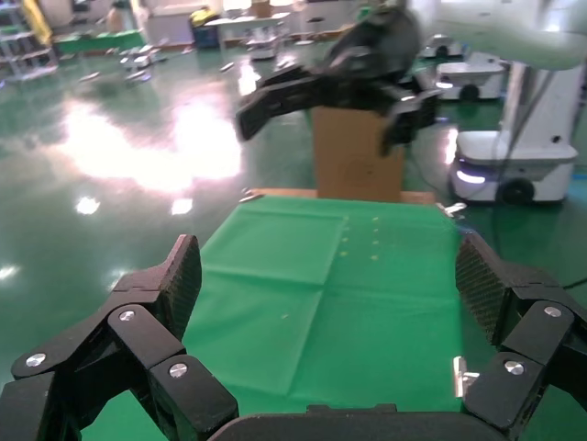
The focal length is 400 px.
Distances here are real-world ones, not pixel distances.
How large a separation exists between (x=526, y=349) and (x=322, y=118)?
1.83 metres

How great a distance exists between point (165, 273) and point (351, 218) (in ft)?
2.93

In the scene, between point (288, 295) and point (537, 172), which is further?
point (537, 172)

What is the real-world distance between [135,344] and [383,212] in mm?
962

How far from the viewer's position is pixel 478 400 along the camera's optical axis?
75 millimetres

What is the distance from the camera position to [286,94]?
323mm

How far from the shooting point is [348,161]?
1.94 metres

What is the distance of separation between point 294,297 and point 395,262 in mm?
238

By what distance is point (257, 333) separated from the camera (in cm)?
70.4

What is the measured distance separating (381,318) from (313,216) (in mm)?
371

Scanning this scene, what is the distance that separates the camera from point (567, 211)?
7.469 ft

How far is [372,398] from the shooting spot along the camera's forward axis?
0.59 m

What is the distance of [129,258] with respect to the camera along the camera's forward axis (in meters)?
2.39

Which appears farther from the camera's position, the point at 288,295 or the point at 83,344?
the point at 288,295

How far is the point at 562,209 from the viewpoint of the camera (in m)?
2.30

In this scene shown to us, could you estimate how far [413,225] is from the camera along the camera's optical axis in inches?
38.07

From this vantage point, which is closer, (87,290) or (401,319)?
(401,319)

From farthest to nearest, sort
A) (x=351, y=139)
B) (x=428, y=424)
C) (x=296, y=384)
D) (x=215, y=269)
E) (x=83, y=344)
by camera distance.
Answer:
(x=351, y=139)
(x=215, y=269)
(x=296, y=384)
(x=83, y=344)
(x=428, y=424)

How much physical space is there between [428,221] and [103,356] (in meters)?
0.96

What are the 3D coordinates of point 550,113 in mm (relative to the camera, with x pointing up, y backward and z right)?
(580, -2123, 1396)

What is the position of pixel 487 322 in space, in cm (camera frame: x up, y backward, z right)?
(-3.4, -12.9, 6.4)

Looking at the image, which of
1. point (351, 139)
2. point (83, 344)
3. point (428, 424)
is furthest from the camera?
point (351, 139)

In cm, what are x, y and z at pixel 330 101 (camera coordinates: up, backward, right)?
(10.3, -34.6, 3.2)
